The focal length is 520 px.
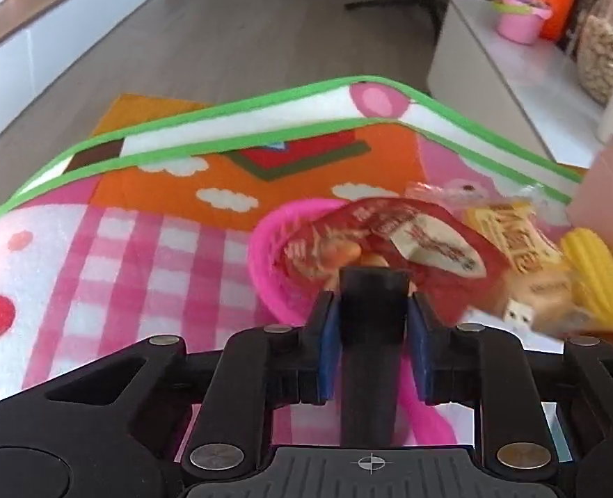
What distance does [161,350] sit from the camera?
9.5 cm

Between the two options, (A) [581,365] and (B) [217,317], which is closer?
(A) [581,365]

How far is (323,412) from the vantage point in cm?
19.5

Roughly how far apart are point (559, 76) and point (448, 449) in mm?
1000

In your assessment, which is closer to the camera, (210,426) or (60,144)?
(210,426)

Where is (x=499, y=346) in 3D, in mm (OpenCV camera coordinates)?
(36, 19, 92)

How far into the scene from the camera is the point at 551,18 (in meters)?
0.97

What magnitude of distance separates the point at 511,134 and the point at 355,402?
745mm

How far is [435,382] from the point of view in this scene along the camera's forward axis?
9.6 centimetres

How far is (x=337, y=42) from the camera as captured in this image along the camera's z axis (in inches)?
72.75

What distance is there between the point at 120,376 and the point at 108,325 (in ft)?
0.39

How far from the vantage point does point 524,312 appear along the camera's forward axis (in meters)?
0.21

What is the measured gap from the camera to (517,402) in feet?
0.24

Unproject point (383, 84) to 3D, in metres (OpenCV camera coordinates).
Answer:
(0.058, -0.126, 0.383)

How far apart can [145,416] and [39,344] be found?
138mm

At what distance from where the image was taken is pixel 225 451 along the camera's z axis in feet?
0.22

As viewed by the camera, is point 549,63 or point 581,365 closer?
point 581,365

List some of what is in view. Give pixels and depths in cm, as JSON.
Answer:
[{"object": "red snack bag", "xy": [403, 249], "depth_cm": 21.2}, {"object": "pink checked mat", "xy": [146, 256], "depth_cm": 23.1}]
